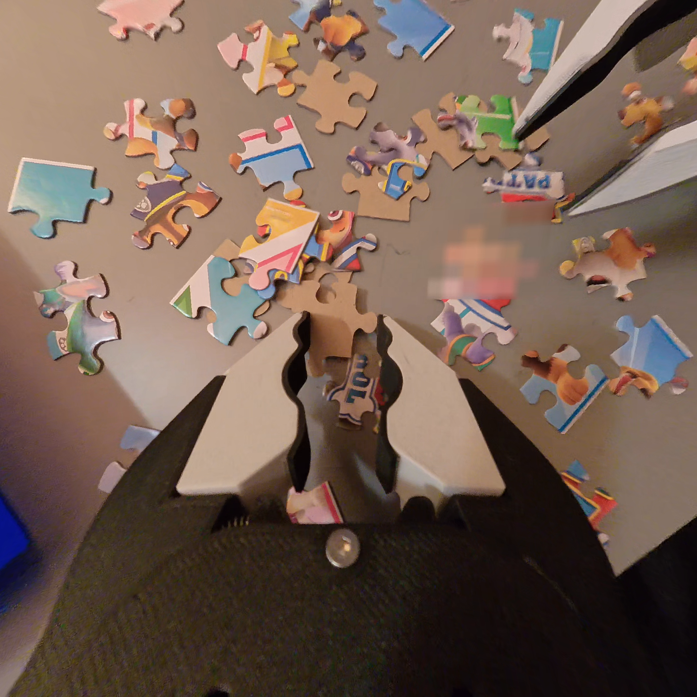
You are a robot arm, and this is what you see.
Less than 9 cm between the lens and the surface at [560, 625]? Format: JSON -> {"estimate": true}
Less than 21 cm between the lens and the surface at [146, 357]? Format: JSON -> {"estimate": true}
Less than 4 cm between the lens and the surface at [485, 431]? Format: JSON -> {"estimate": false}
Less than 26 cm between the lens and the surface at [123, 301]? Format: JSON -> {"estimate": true}
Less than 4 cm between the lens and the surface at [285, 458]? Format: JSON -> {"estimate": false}
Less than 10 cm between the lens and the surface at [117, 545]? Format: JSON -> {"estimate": true}
